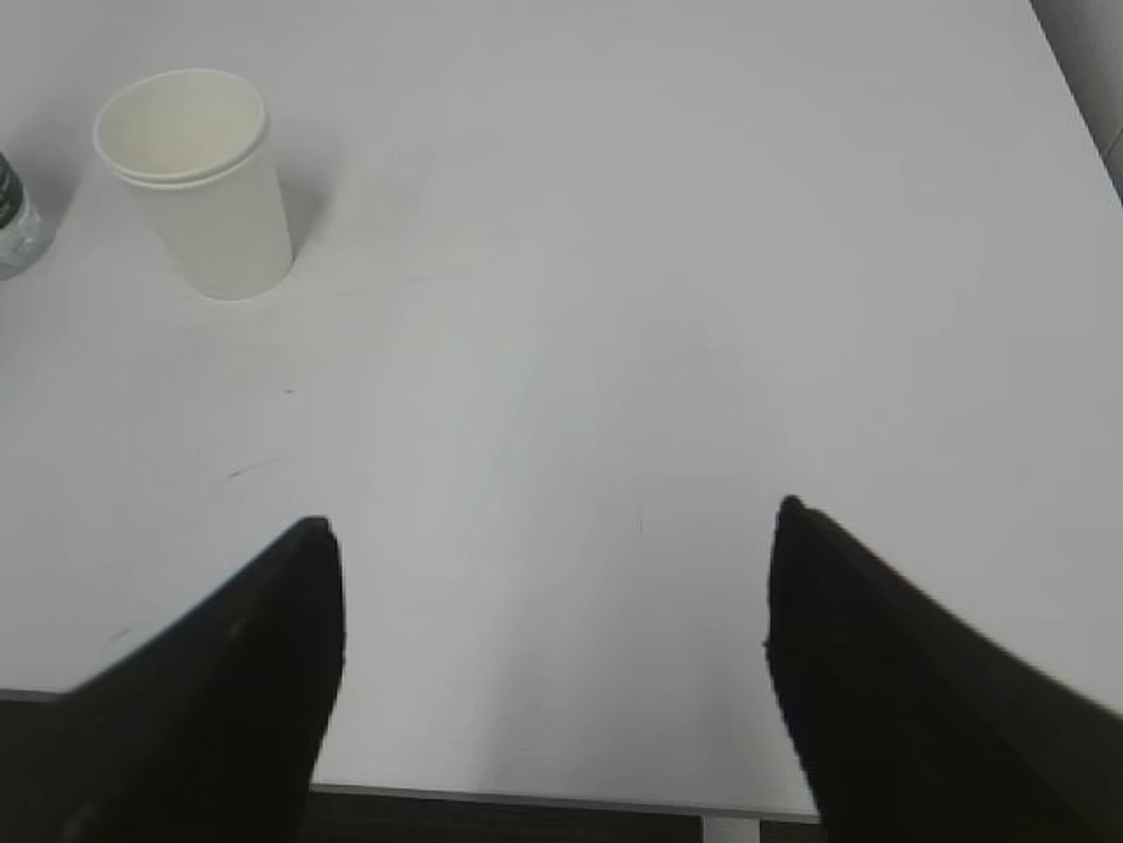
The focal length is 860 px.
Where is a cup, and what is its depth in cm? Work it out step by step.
Location: (181, 136)
Opposite edges: (147, 223), (266, 138)
Apparent span = √((266 − 147)² + (223 − 138)²) = 146 px
Physical span ≈ 6.4 cm
Depth = focal length × physical span ÷ apparent span = 860 × 6.4 ÷ 146 = 37.7 cm
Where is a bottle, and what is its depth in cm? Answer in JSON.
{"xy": [21, 223], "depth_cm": 42.4}
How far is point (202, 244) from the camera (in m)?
0.385
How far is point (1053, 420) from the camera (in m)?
0.399
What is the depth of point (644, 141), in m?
0.506
